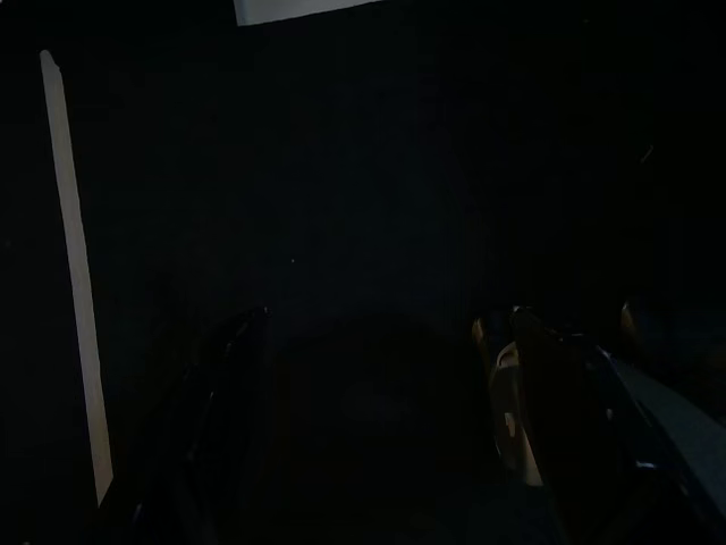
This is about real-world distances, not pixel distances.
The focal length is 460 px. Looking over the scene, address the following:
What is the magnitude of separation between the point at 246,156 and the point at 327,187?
0.129m

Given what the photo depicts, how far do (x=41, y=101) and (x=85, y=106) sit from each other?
74 mm

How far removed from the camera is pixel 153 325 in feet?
2.263

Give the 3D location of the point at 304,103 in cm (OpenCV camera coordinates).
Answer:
(-8.8, -24.3, 66.2)

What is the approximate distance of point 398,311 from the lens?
2.140ft

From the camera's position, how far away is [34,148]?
706 millimetres

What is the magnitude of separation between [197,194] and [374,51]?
1.084 ft

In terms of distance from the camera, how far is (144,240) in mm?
689

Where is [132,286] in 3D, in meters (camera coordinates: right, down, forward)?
(-0.353, 0.021, 0.692)

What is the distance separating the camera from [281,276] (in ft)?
2.191

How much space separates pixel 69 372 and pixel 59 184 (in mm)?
291

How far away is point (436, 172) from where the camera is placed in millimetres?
646

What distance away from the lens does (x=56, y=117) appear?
0.700m

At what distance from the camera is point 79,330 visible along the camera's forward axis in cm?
70.3

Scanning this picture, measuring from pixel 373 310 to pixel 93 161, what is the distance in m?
0.483

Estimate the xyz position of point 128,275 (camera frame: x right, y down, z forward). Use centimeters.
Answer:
(-35.9, 0.4, 69.2)

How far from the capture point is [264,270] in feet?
2.198

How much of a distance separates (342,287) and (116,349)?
0.361 m
